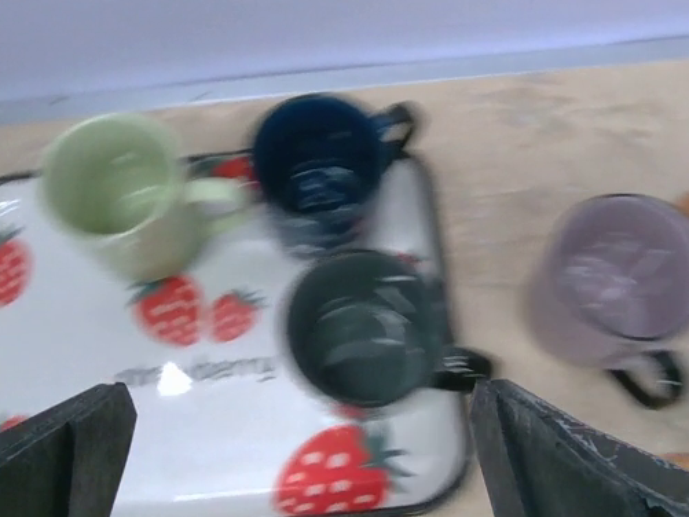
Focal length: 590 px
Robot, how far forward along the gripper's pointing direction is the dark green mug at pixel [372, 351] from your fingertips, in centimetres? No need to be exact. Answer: 16 centimetres from the fingertips.
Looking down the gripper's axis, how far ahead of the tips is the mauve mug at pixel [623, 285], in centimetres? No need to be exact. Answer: About 20 centimetres.
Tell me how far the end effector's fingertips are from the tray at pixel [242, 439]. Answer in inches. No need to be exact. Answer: 10 inches, roughly.
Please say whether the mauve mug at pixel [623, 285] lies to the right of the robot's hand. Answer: Yes
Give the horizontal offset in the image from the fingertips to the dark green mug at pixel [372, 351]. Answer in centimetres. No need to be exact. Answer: Approximately 3 centimetres to the right.
